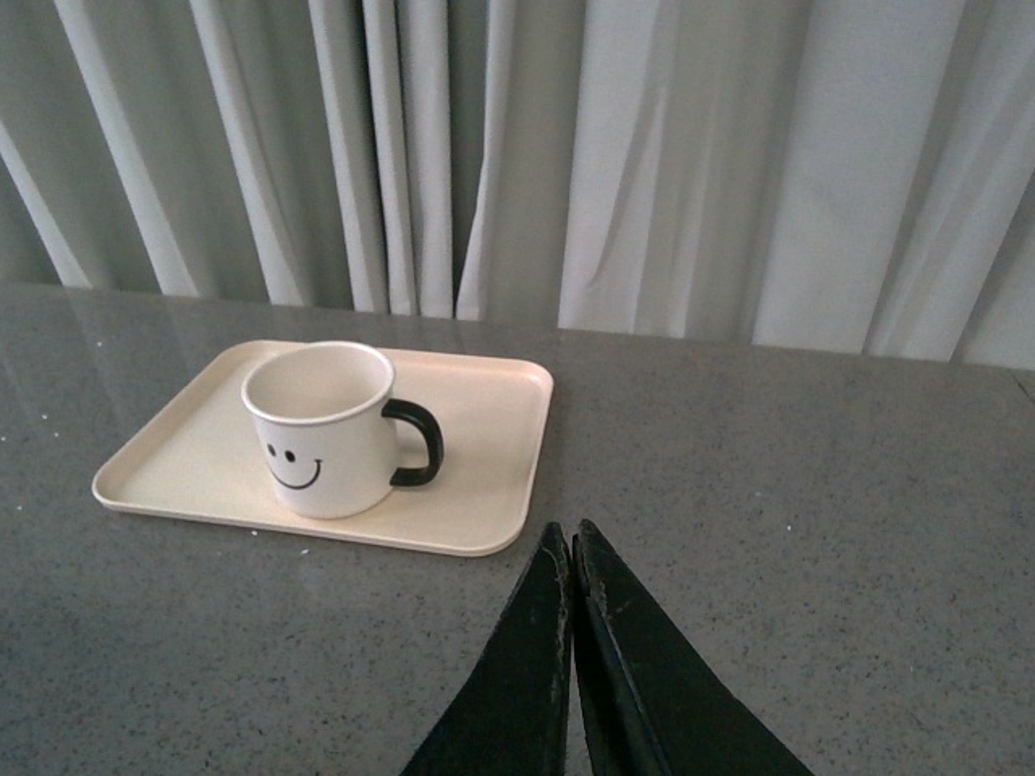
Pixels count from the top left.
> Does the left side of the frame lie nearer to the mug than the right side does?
yes
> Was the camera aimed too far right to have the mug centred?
yes
